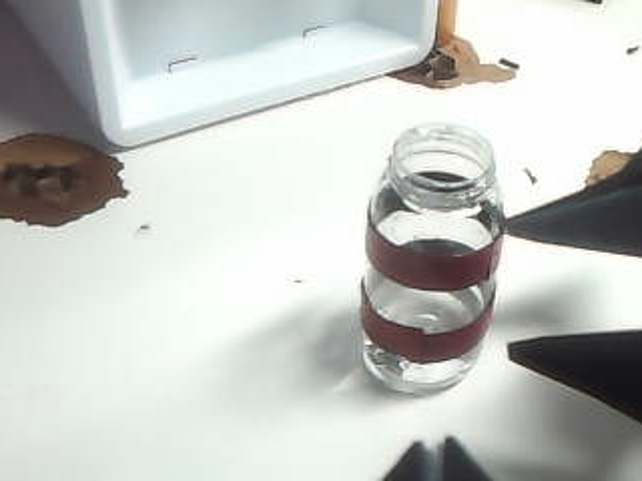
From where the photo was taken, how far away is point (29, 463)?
43.8 centimetres

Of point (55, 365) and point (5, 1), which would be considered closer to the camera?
point (55, 365)

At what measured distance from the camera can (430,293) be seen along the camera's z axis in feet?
1.315

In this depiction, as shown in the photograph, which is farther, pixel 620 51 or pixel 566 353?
pixel 620 51

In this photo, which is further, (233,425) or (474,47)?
(474,47)

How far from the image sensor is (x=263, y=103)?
2.091 feet

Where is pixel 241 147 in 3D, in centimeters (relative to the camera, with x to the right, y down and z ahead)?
(-5.2, -6.2, 61.2)

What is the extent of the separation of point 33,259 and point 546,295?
291 mm

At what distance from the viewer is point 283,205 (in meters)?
0.567

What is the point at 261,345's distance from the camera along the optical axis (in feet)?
1.588

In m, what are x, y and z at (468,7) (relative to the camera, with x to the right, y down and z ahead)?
(0.125, -0.198, 0.763)

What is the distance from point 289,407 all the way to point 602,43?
0.433 m

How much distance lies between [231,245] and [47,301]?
103mm

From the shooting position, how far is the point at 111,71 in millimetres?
585

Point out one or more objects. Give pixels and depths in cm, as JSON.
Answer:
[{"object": "bottle", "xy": [430, 261], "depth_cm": 39.0}]

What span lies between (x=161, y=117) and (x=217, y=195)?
7.3 cm

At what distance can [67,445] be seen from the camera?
0.443 meters

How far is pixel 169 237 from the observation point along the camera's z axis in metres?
0.548
